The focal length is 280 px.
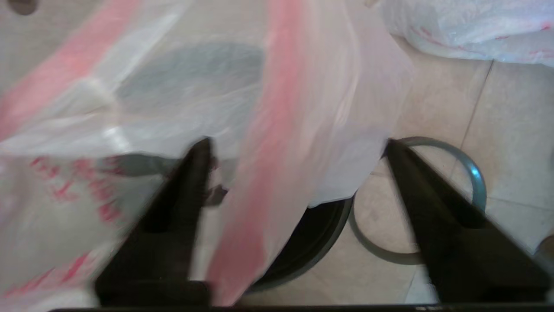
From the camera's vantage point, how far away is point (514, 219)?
20.94 inches

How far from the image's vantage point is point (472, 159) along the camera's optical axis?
50.7 cm

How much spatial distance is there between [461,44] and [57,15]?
0.679 metres

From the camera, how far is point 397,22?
42.9 cm

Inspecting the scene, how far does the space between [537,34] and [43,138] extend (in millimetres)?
589

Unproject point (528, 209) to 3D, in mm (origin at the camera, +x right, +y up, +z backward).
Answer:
(478, -99, -525)

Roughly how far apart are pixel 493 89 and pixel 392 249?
34.6cm

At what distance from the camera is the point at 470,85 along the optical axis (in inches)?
18.76

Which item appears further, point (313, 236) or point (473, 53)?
point (473, 53)

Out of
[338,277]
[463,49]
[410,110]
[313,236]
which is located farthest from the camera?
[338,277]

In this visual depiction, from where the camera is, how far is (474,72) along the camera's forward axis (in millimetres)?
471

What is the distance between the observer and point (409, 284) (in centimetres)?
57.7

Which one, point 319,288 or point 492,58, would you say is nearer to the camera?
point 492,58

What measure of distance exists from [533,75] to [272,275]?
0.542m

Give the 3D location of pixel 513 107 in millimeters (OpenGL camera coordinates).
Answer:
(413, 88, -481)

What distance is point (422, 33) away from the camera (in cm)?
41.6

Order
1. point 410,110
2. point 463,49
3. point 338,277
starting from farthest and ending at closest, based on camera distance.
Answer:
point 338,277 > point 410,110 > point 463,49

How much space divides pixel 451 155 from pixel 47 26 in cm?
77.7

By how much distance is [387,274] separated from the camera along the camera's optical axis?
57.6cm

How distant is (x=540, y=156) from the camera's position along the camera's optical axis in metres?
0.500

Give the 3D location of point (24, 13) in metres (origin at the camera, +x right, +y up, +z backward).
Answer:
(-0.461, 0.262, -0.503)

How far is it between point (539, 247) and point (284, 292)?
51.5 cm

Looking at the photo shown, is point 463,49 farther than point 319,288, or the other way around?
point 319,288
